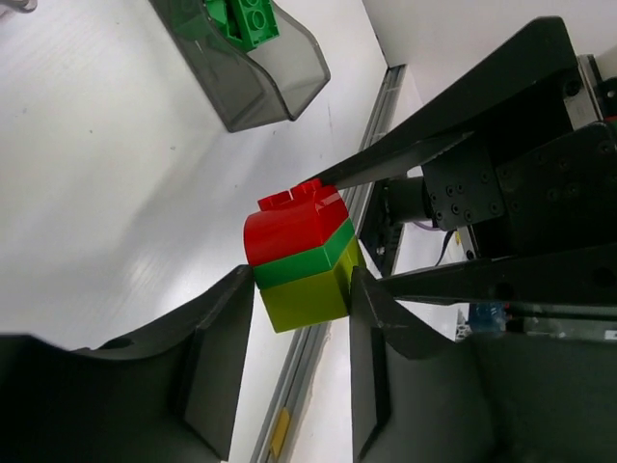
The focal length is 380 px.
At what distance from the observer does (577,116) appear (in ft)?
0.45

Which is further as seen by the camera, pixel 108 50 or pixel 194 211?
pixel 194 211

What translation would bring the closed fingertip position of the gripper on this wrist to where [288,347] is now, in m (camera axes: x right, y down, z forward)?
(-0.012, 0.088, 0.202)

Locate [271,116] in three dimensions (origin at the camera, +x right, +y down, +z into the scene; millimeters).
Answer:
(-27, -86, 274)

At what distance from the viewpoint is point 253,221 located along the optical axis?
154mm

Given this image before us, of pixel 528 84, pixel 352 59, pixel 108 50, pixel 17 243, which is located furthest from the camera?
pixel 352 59

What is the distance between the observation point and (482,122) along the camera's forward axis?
6.23 inches

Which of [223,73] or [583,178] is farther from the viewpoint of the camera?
[223,73]

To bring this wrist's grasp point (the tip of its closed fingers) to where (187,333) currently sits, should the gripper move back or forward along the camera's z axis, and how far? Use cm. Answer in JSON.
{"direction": "back", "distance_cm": 6.7}

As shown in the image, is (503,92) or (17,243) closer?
(503,92)

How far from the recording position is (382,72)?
23.17 inches

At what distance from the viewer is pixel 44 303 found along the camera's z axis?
7.42 inches

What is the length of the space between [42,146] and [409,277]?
0.19m

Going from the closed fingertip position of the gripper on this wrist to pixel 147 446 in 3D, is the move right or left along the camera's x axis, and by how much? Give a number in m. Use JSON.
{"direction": "left", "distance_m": 0.020}

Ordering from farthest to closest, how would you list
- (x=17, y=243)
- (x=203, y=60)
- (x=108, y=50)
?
(x=203, y=60), (x=108, y=50), (x=17, y=243)

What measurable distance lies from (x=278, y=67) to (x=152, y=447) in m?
0.31

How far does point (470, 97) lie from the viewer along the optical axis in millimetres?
147

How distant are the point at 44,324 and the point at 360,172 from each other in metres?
0.17

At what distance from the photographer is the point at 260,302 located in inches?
12.75

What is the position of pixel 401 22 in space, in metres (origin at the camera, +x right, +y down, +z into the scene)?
(0.152, -0.346, 0.612)

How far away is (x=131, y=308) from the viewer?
0.744ft

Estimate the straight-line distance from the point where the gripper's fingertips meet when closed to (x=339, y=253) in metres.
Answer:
0.02

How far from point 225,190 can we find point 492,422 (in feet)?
0.93

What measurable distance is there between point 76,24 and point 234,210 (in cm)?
15.4

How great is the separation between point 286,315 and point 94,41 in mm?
197

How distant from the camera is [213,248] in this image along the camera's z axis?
283mm

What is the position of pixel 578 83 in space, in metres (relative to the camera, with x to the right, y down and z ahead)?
(0.098, -0.055, 0.135)
